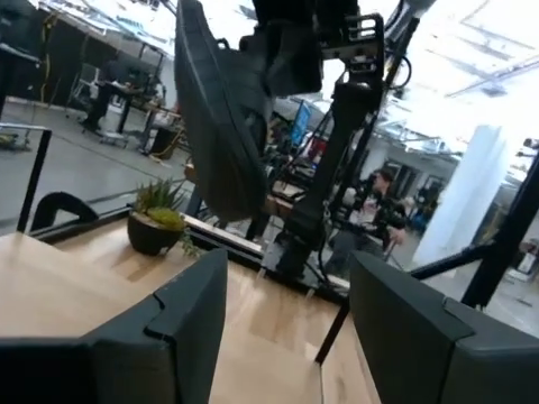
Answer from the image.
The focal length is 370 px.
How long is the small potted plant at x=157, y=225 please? Roughly 133 mm
